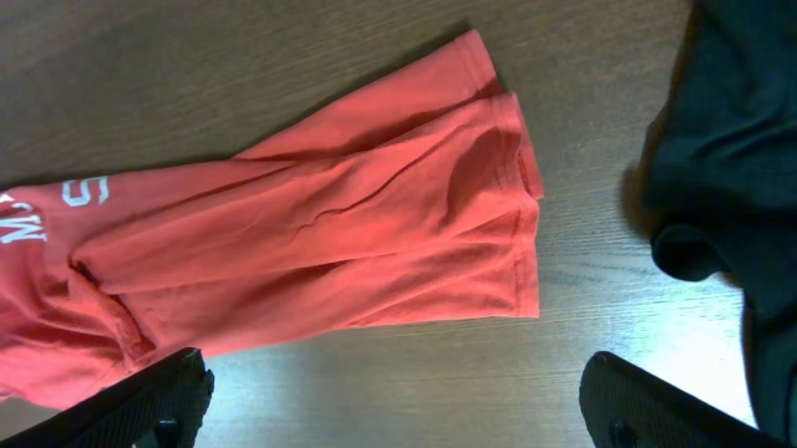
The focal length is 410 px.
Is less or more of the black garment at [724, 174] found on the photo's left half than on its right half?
less
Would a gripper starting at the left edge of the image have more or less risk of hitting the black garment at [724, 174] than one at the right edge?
less
